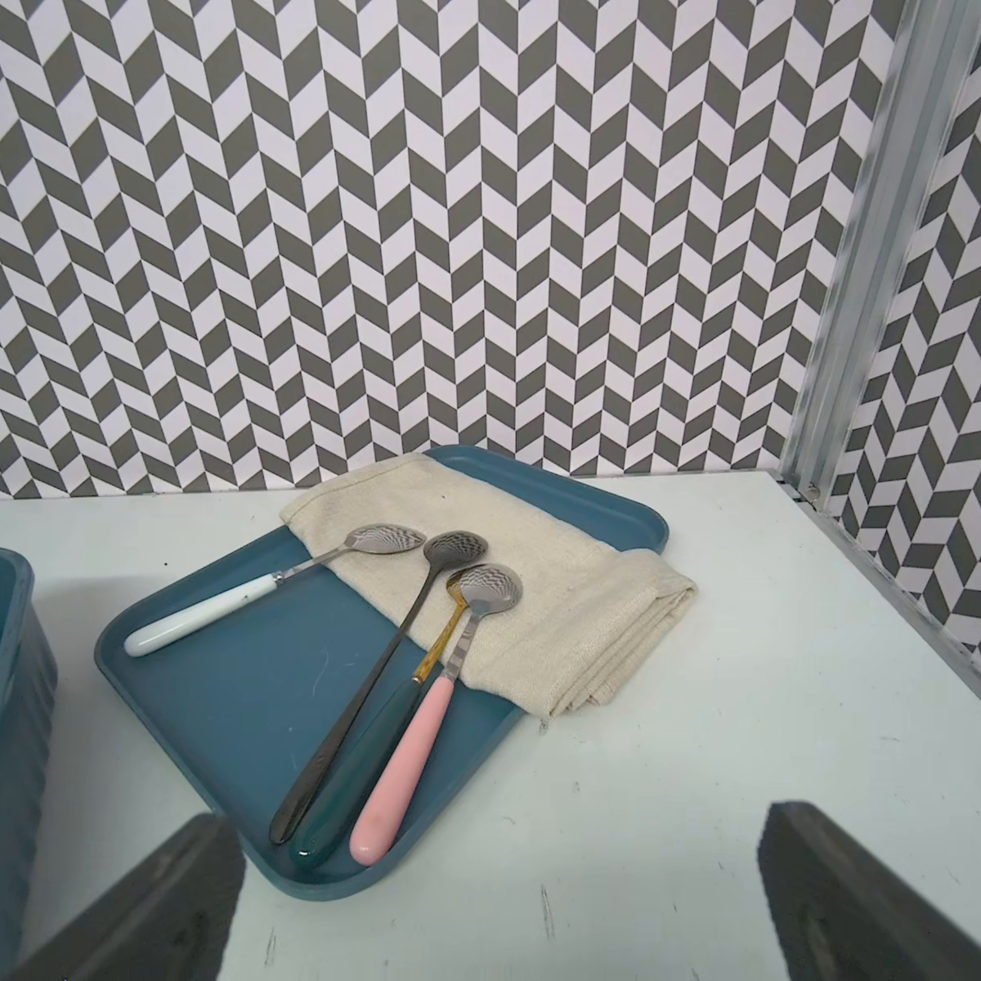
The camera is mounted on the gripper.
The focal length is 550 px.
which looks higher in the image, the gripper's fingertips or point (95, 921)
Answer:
the gripper's fingertips
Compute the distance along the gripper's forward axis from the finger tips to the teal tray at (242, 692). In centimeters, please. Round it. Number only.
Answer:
16
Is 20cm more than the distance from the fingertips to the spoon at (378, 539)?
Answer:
nope
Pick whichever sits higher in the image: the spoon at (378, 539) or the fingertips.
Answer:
the spoon at (378, 539)
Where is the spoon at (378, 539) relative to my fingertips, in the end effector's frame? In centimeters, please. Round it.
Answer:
left by 5, then down by 11, then forward by 27
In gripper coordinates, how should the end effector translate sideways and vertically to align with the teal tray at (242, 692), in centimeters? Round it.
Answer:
left by 11, then down by 13
